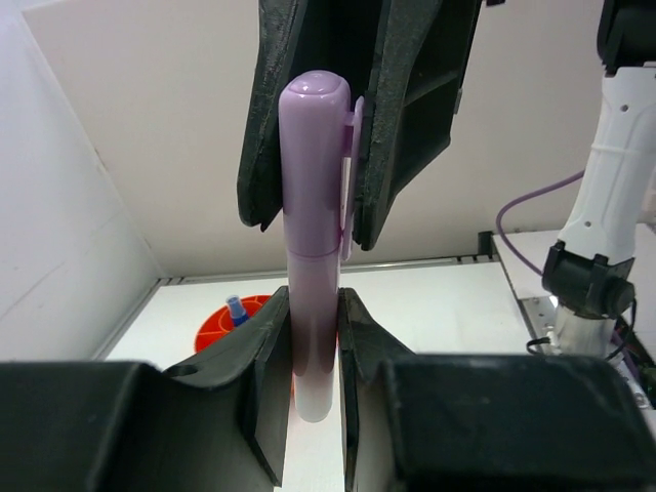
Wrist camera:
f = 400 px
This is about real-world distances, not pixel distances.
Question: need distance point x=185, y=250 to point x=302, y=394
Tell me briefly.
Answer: The distance separating point x=185, y=250 and point x=302, y=394 is roughly 858 millimetres.

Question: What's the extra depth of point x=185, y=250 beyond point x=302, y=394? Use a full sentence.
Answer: The difference in camera distance, point x=185, y=250 minus point x=302, y=394, is 791 millimetres.

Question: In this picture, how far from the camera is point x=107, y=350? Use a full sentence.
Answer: Relative to the camera, point x=107, y=350 sits at a depth of 741 millimetres.

